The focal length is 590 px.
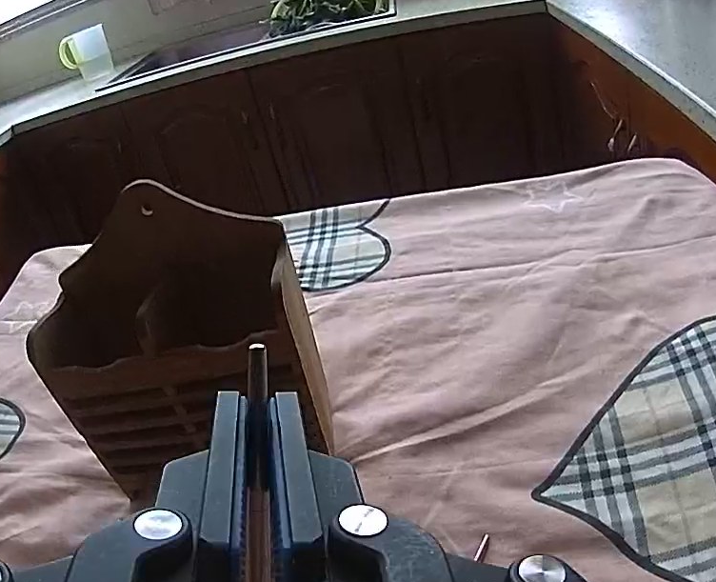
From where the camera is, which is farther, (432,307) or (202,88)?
(202,88)

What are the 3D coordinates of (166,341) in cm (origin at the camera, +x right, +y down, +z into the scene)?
(-9.8, 2.7, 29.2)

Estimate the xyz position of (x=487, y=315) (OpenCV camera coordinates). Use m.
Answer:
(0.097, 0.019, 0.435)

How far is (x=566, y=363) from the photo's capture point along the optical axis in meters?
0.379

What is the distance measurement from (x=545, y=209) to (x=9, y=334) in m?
0.557

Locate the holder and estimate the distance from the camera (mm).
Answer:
[162, 309], 298 mm

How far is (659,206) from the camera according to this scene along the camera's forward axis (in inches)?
19.32

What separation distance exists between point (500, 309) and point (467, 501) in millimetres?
167

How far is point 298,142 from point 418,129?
290mm

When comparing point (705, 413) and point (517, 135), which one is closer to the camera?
point (705, 413)

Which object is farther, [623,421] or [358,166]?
[358,166]

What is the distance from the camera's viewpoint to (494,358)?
1.300 feet

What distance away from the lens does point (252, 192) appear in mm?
1467

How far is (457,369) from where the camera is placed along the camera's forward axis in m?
0.397

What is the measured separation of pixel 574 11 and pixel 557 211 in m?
0.672

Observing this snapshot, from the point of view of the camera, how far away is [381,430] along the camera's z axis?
366 millimetres

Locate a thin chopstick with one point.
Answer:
(257,366)

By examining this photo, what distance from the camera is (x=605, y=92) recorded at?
91.3 centimetres

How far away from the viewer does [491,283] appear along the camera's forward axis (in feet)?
1.523
